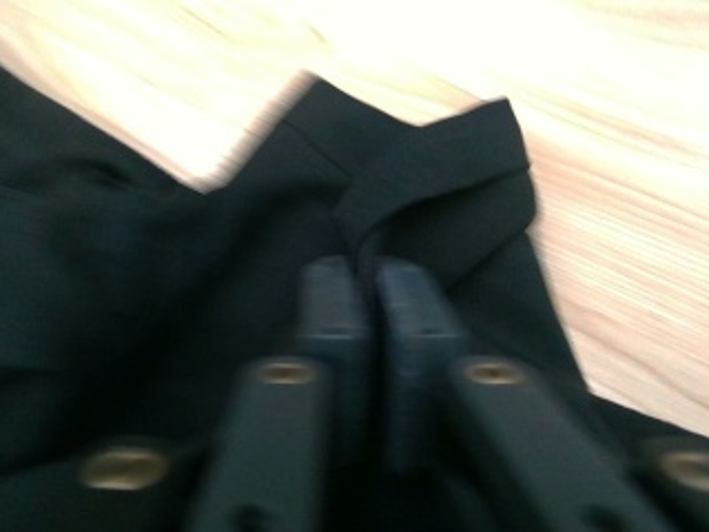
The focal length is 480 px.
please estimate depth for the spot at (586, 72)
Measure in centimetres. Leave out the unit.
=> 17.8
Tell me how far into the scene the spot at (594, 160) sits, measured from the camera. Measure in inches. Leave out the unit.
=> 6.5
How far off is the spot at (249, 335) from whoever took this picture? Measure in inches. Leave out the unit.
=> 5.4
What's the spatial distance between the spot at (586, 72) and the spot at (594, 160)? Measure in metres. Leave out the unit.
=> 0.038
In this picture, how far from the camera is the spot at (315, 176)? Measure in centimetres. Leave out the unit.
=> 16.1
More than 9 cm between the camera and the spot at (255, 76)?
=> Yes
